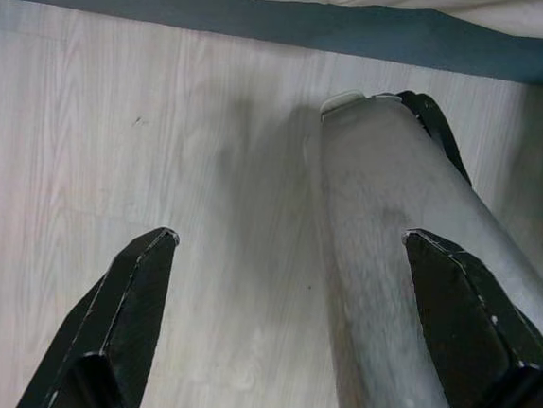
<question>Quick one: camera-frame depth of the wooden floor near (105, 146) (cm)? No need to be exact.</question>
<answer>Maybe 53 centimetres.</answer>
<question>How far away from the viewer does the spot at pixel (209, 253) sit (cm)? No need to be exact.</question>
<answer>Roughly 53 centimetres.</answer>
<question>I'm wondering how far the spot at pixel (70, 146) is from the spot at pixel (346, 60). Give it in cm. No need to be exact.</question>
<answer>Roughly 39 centimetres in a straight line.</answer>
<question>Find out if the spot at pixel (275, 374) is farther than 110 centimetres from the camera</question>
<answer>No</answer>
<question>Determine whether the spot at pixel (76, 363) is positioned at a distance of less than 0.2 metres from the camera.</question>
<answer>Yes</answer>
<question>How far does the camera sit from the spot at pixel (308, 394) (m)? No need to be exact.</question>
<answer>Roughly 0.55 metres.</answer>
